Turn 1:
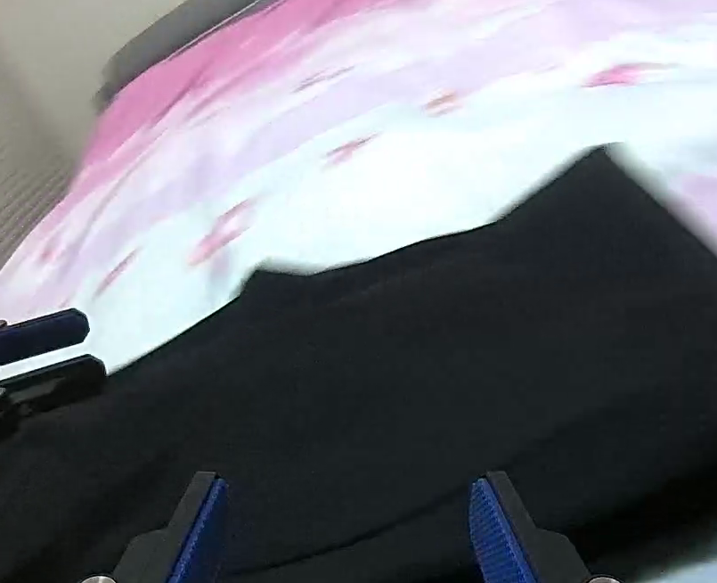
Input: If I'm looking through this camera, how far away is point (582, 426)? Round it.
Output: 7 in.
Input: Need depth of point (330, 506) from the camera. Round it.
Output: 8 in.
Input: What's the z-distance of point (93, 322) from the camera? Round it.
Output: 21 in.
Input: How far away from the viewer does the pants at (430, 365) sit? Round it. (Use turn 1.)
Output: 10 in.
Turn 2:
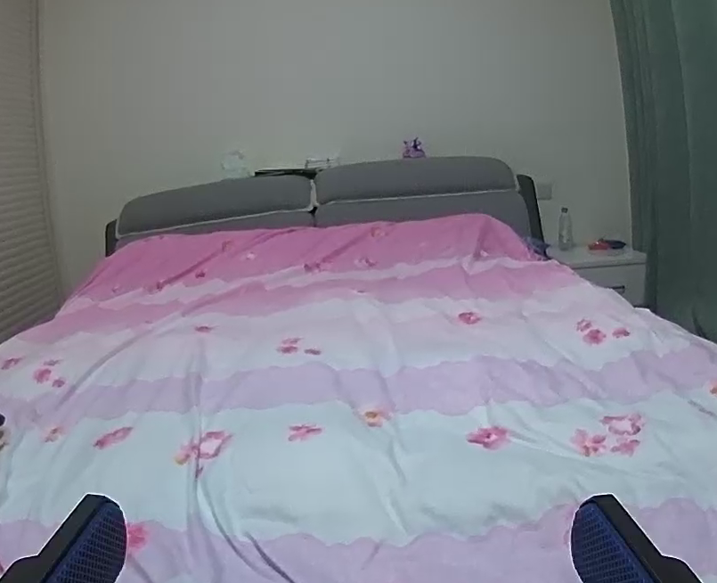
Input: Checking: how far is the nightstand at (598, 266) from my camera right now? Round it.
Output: 95 in.
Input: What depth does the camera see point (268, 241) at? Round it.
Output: 77 in.
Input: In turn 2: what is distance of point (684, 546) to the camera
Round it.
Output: 18 in.
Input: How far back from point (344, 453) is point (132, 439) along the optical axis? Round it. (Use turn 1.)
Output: 3 in.
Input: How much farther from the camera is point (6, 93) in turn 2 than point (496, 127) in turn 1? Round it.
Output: 66 in.
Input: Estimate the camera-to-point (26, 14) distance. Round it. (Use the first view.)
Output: 80 in.
